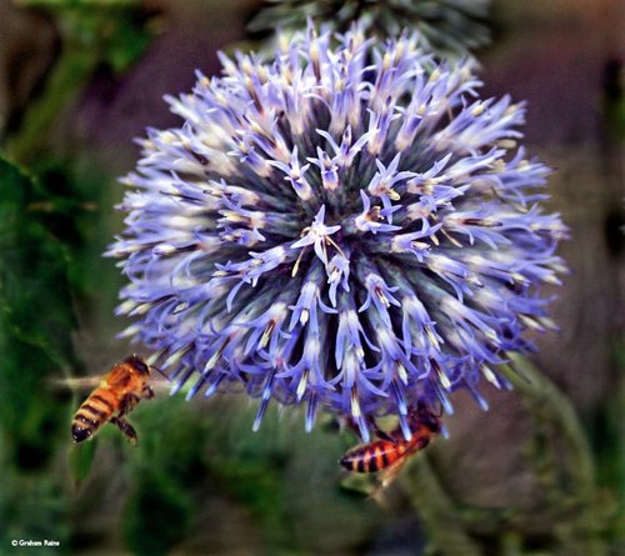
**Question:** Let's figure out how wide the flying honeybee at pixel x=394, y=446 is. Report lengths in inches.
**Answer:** 0.2 inches

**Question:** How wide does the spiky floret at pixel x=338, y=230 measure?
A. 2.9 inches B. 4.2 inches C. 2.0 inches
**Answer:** C. 2.0 inches

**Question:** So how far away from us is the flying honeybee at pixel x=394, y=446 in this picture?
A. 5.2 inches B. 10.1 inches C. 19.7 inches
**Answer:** A. 5.2 inches

